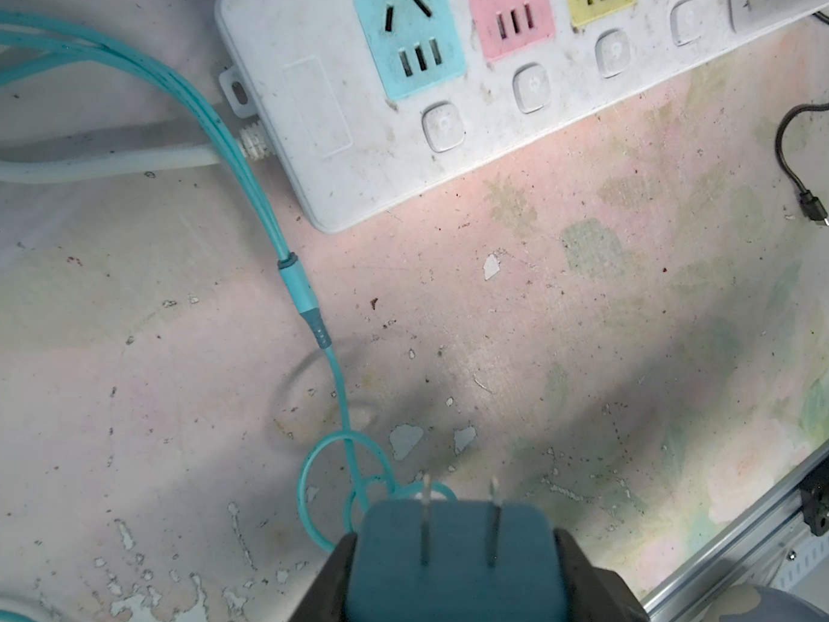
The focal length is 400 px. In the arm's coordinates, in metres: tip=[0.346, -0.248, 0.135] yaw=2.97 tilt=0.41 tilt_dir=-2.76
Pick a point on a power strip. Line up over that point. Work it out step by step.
Power strip: pixel (416, 53)
Going straight down, the gripper lands at: (373, 355)
Gap right in the image ≈ 0.017 m
Gap up in the image ≈ 0.119 m
Image right, in the arm's axes = (cos(yaw), sin(yaw)) = (cos(2.97), sin(2.97)) = (-0.985, 0.171)
Image up, in the arm's axes = (-sin(yaw), cos(yaw)) = (-0.171, -0.985)
Move = gap right × image right + gap up × image up = 0.017 × (-0.985, 0.171) + 0.119 × (-0.171, -0.985) = (-0.037, -0.114) m
Target = tip + move = (0.346, -0.248) + (-0.037, -0.114) = (0.309, -0.362) m
Length of the move = √((-0.037)² + (-0.114)²) = 0.120 m
Lined up before moving (within 0.02 m)? 0.120 ≥ 0.02, so no
